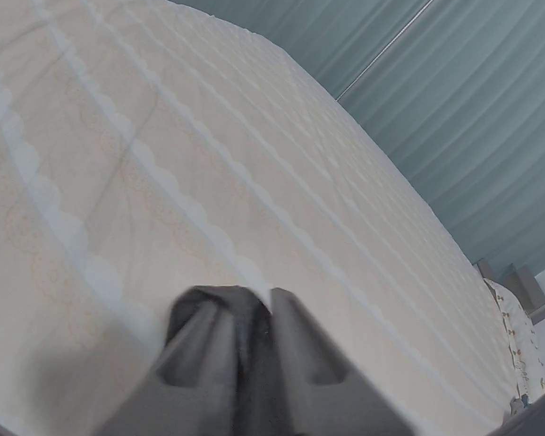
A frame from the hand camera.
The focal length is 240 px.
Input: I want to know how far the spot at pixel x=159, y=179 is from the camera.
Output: It's 15.8 centimetres away.
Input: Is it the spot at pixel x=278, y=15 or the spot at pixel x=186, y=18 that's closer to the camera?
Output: The spot at pixel x=186, y=18, it seems.
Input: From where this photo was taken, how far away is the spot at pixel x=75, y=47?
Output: I'd estimate 14.9 centimetres.
